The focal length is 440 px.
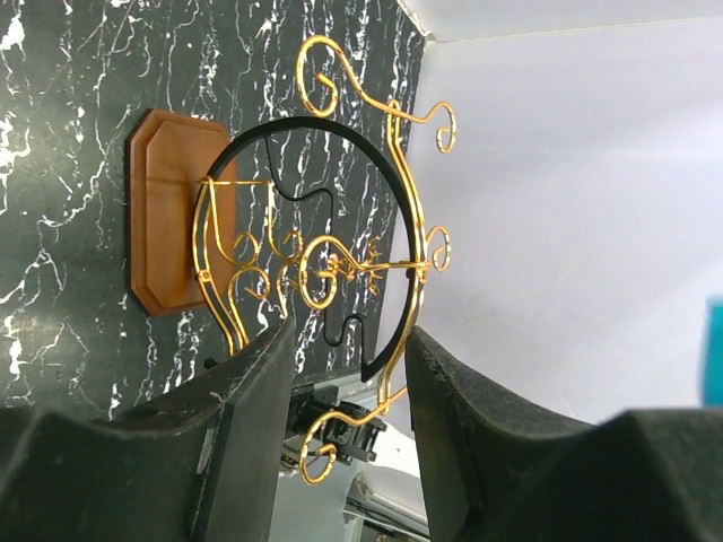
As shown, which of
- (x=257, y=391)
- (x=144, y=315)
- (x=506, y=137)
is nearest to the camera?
(x=257, y=391)

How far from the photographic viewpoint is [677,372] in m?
0.715

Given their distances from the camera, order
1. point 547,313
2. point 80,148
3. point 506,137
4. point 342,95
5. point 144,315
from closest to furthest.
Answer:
point 80,148 → point 144,315 → point 342,95 → point 547,313 → point 506,137

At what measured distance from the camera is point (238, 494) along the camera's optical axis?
0.081m

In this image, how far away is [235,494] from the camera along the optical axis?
0.256 feet

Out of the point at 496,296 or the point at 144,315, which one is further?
the point at 496,296

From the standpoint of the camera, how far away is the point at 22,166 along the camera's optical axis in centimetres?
35.9

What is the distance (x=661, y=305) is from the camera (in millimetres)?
730

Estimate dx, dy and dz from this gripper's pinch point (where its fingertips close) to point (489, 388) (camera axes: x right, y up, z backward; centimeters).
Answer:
(2.9, -0.4, 6.0)

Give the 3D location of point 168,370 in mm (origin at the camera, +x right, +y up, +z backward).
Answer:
(-216, -113, -514)

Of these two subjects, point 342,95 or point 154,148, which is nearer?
point 154,148

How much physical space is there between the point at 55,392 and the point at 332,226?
46.1 cm

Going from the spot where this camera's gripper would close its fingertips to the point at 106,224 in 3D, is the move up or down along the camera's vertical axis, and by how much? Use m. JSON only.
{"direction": "up", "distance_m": 0.067}

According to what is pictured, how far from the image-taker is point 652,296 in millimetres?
737

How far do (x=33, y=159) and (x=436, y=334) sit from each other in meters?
0.756

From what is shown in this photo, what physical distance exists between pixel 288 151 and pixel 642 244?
0.611 metres

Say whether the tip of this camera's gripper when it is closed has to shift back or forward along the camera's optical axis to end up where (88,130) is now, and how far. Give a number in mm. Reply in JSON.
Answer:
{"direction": "forward", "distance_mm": 250}

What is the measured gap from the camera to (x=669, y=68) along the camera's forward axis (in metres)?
0.760

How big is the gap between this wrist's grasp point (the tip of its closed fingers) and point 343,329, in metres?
0.673

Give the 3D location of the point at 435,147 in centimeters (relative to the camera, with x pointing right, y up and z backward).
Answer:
(17.7, 27.5, -96.1)

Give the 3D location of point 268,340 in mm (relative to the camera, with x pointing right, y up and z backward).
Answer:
(-23, -18, -121)

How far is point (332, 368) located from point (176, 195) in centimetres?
46.8

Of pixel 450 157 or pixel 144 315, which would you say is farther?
pixel 450 157

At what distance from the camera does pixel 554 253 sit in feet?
2.705

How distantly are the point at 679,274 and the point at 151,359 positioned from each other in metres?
0.801

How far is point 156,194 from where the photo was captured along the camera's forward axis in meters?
0.451

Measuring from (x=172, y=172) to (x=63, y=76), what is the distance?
122 mm
